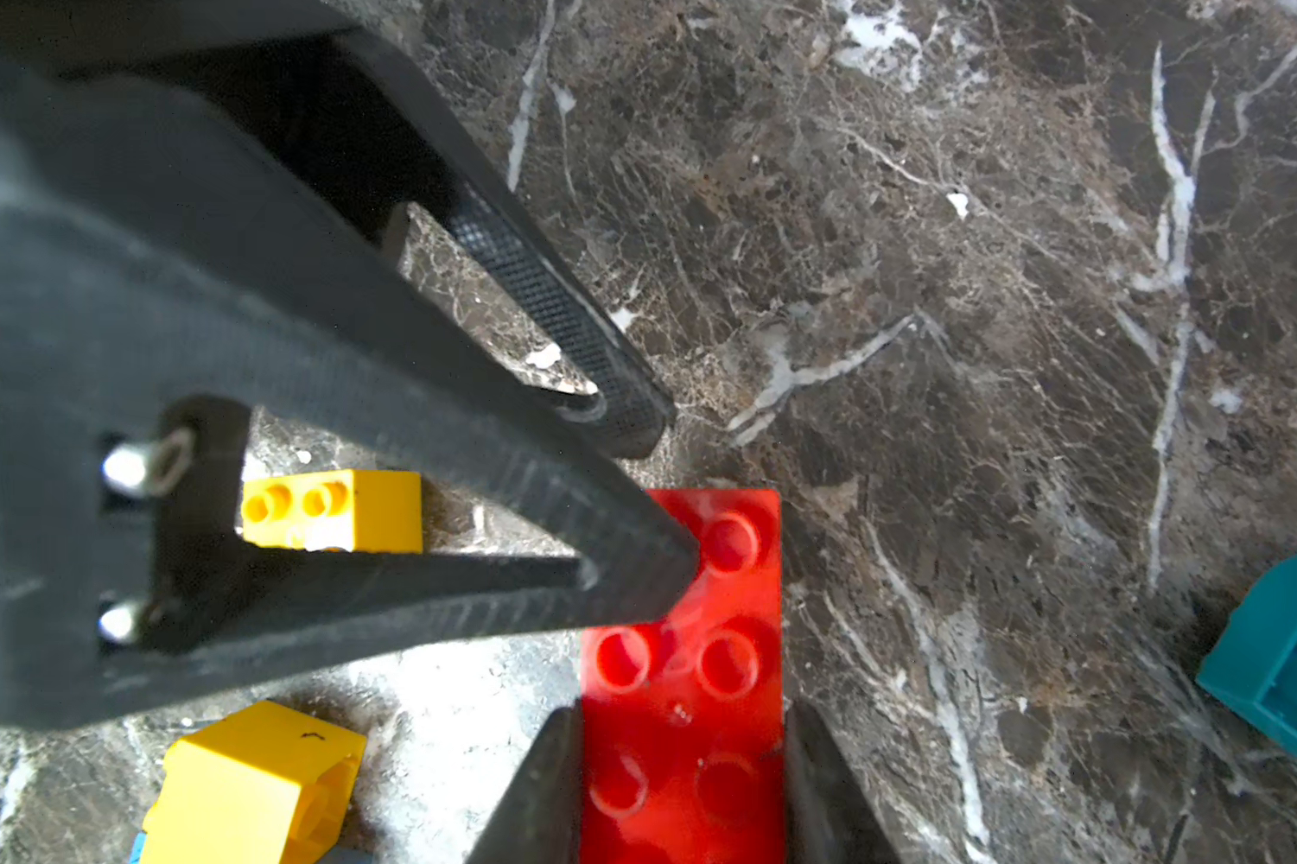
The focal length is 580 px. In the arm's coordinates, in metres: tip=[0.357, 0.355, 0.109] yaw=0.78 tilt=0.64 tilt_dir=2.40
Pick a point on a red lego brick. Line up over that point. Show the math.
Red lego brick: pixel (683, 682)
Where the gripper would land: (675, 735)
Offset right in the picture: about 0.001 m
Offset up in the picture: about 0.010 m
Picture right, in the arm's axes = (cos(yaw), sin(yaw)) = (cos(0.78), sin(0.78)) = (0.711, 0.703)
Picture up, in the arm's axes = (-sin(yaw), cos(yaw)) = (-0.703, 0.711)
Move = offset right * picture right + offset up * picture up = 0.001 * (0.711, 0.703) + 0.010 * (-0.703, 0.711) = (-0.006, 0.008) m
Goal = tip + move = (0.357, 0.355) + (-0.006, 0.008) = (0.351, 0.363) m
Distance to move = sqrt((-0.006)^2 + 0.008^2) = 0.010 m
Lined up to begin with (within 0.02 m)? 0.010 < 0.02, so yes
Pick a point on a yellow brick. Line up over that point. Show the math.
Yellow brick: pixel (244, 818)
Where the gripper would land: (675, 735)
Offset right in the picture: about -0.119 m
Offset up in the picture: about -0.044 m
Picture right, in the arm's axes = (cos(yaw), sin(yaw)) = (cos(0.78), sin(0.78)) = (0.711, 0.703)
Picture up, in the arm's axes = (-sin(yaw), cos(yaw)) = (-0.703, 0.711)
Move = offset right * picture right + offset up * picture up = -0.119 * (0.711, 0.703) + (-0.044) * (-0.703, 0.711) = (-0.054, -0.115) m
Goal = tip + move = (0.357, 0.355) + (-0.054, -0.115) = (0.303, 0.240) m
Distance to move = sqrt((-0.054)^2 + (-0.115)^2) = 0.127 m
Lined up to begin with (within 0.02 m)? 0.127 >= 0.02, so no
